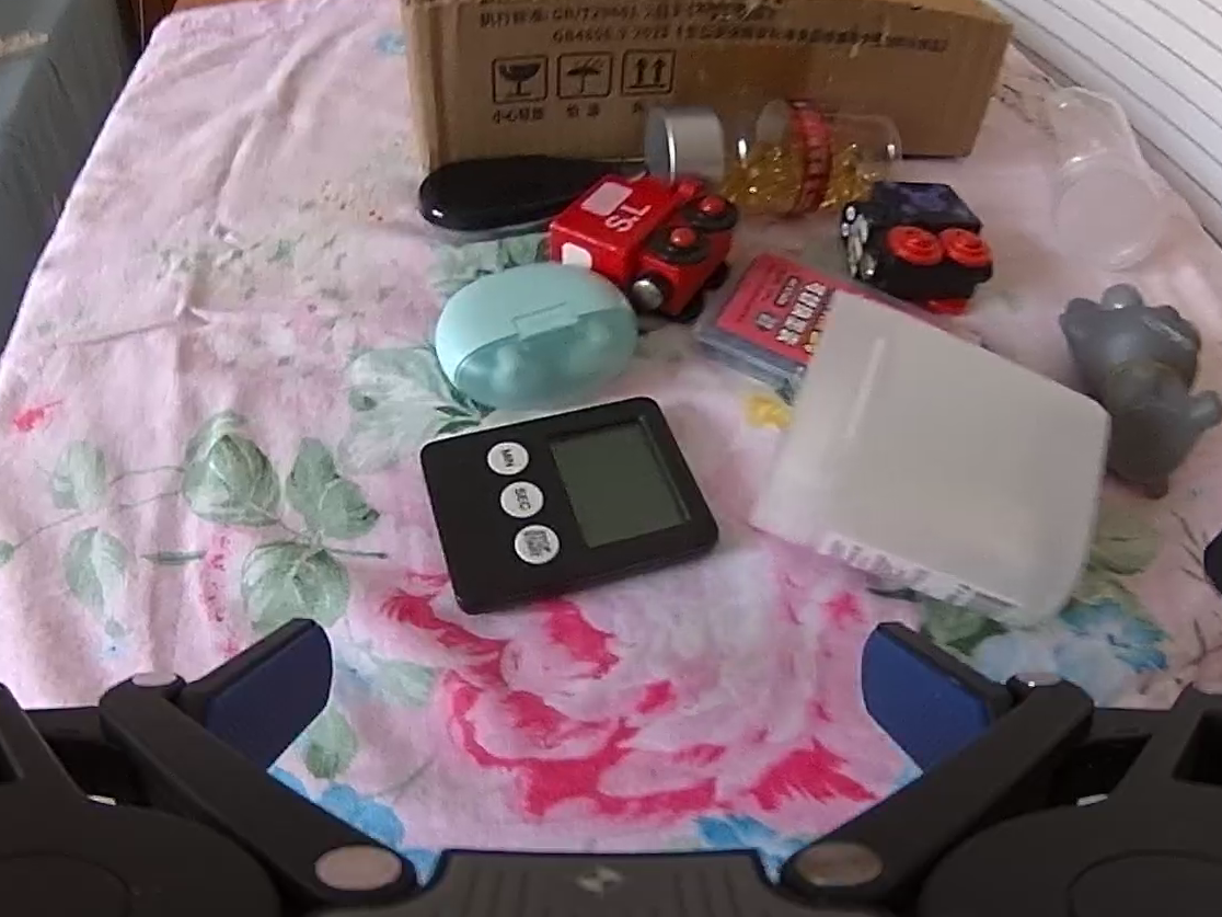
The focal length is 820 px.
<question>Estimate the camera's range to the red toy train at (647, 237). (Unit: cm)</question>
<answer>approximately 25.0 cm</answer>
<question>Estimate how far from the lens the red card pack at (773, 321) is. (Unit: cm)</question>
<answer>approximately 25.3 cm</answer>
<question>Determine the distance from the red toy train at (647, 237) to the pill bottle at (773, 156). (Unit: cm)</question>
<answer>approximately 6.7 cm</answer>
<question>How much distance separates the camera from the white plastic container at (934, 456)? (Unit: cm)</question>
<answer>approximately 18.1 cm</answer>
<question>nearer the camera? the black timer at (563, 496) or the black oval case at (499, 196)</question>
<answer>the black timer</answer>
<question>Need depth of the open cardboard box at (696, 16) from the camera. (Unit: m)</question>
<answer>approximately 0.269 m</answer>
